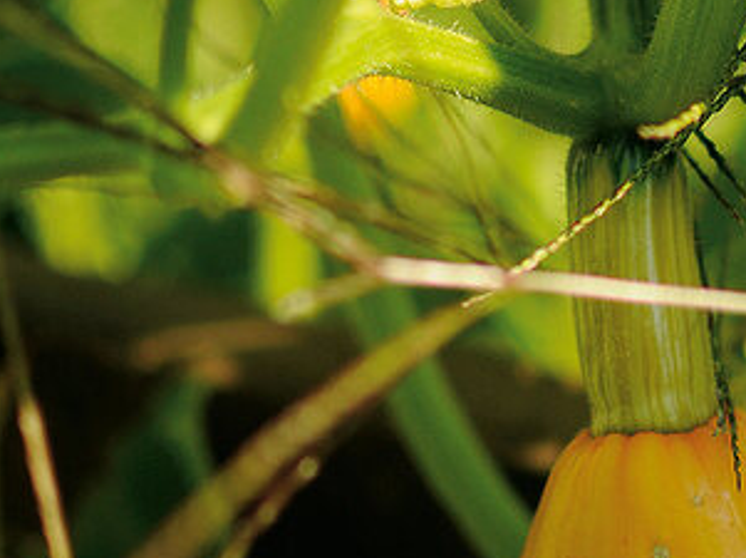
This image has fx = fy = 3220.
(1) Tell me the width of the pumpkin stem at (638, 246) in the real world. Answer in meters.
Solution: Probably around 0.025 m.
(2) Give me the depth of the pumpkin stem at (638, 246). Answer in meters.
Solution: That's 0.610 m.
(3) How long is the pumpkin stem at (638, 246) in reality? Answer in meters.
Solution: around 0.056 m
